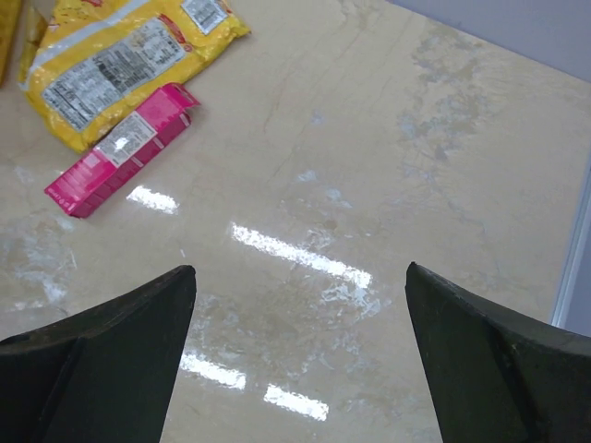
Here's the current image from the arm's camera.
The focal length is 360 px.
To land on the pink packet, should the yellow snack bag at (107, 51) move up or down on screen?
1: up 2: down
Answer:
2
For alignment with the gripper, which side of the frame should the pink packet be shifted toward?
1: right 2: left
Answer:
1
On which side of the yellow snack bag at (107, 51) does the gripper appear in the picture, right or left?
1: right 2: left
Answer:
1
